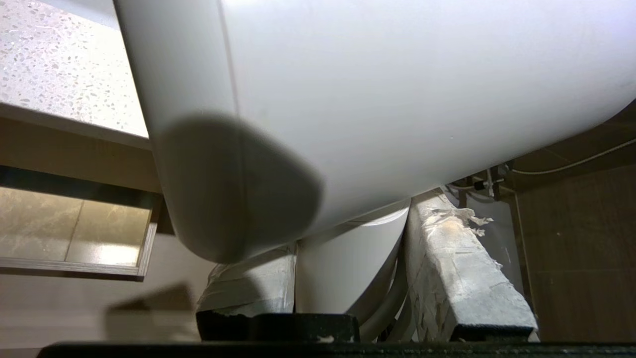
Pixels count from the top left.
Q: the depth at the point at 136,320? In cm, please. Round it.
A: It's roughly 80 cm from the lens.
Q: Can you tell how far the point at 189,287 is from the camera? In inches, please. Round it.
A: That's 35 in.
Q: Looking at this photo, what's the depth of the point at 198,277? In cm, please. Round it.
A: It's roughly 90 cm from the lens.
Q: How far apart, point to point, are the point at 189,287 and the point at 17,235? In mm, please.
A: Looks like 399 mm.
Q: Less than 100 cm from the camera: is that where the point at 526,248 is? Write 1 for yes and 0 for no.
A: 0
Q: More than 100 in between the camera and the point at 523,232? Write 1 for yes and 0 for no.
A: 0
